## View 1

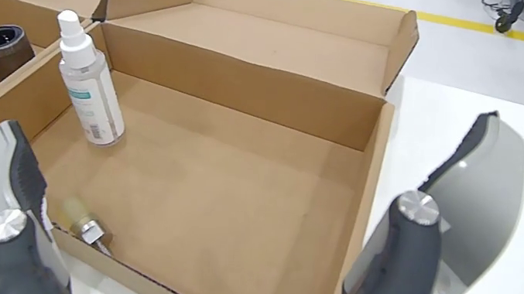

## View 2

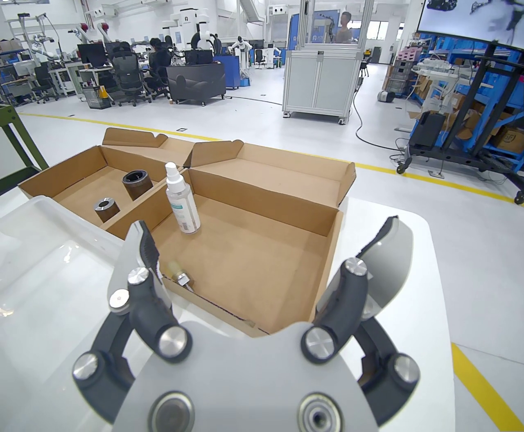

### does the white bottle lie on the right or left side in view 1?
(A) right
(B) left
B

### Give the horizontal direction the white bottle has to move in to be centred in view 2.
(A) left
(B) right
B

